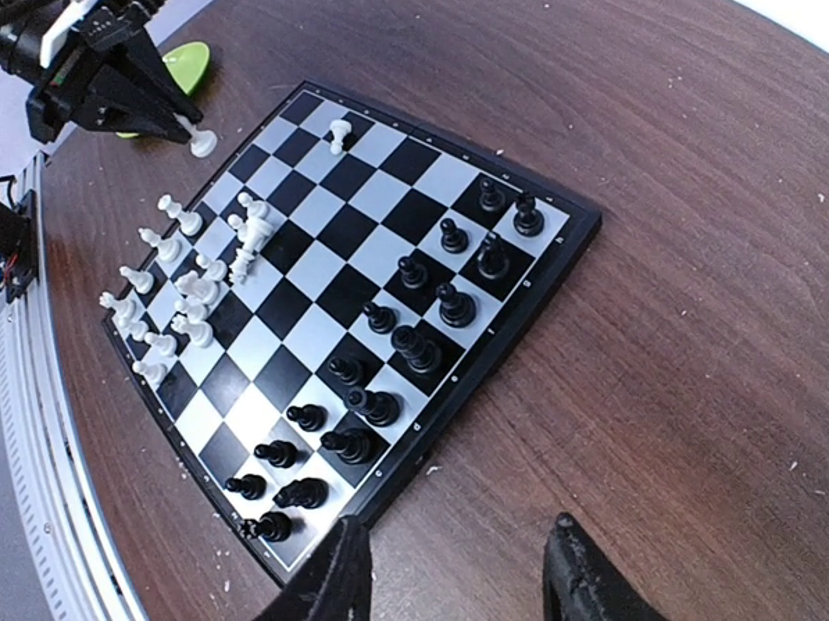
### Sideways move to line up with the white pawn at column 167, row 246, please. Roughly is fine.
221 millimeters left or so.

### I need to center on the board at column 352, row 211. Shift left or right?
Hmm, left.

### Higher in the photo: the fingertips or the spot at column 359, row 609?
The fingertips are higher in the photo.

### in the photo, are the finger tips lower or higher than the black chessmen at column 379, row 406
The finger tips are lower in the photo.

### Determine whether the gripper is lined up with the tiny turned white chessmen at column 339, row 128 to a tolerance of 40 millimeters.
No.

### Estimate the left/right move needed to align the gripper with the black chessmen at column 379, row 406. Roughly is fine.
36 millimeters left.

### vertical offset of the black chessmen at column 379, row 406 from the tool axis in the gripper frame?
The gripper's vertical error to the black chessmen at column 379, row 406, expressed in its own frame, is 63 millimeters down.

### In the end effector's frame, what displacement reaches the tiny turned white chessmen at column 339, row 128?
The gripper should go 80 millimeters left, 61 millimeters up and 275 millimeters forward.

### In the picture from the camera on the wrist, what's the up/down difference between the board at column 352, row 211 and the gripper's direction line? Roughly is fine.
Moving 10 millimeters up aligns it.

